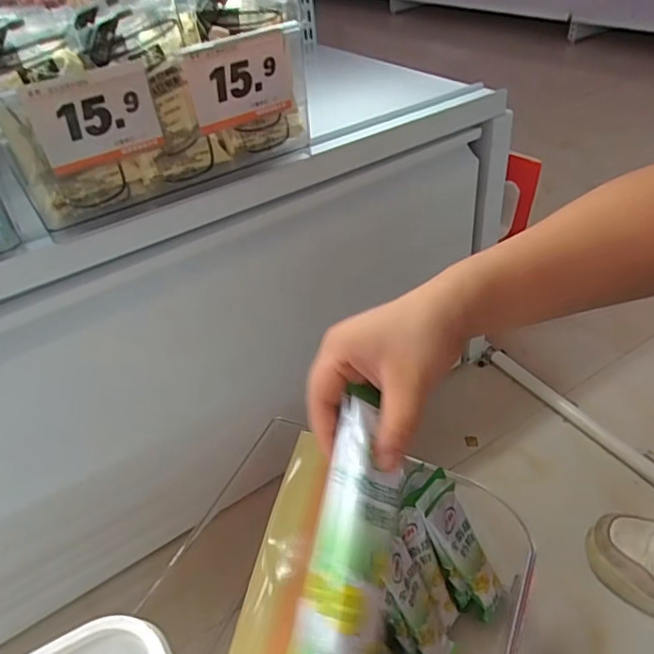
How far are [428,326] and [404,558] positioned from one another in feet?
0.86

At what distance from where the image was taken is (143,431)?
1.722 feet

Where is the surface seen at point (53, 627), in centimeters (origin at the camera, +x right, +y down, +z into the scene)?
(-29.0, 31.9, 56.0)

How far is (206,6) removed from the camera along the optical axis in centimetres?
40.2

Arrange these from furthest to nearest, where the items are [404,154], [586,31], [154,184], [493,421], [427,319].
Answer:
[586,31] > [493,421] > [404,154] > [154,184] > [427,319]

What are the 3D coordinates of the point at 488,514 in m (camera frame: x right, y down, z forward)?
(0.172, 0.200, 0.559)

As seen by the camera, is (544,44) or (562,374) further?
(544,44)

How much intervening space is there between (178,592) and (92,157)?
0.43m

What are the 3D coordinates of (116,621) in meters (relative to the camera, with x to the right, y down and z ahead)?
(-0.134, 0.188, 0.337)

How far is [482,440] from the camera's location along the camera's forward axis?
2.250 ft

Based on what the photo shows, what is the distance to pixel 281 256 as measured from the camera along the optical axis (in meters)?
0.50

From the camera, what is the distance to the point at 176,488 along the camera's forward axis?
564 millimetres

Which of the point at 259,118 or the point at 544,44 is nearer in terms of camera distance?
the point at 259,118

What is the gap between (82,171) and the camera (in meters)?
0.38

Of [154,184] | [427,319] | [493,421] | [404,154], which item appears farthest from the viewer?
[493,421]

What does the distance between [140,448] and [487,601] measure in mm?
371

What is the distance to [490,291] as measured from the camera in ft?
1.02

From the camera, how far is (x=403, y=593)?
0.45m

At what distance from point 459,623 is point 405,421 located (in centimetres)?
34.7

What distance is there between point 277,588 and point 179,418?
0.20 metres

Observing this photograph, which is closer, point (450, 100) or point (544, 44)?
point (450, 100)

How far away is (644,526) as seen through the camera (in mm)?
536

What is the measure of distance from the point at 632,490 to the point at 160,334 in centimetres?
56.2
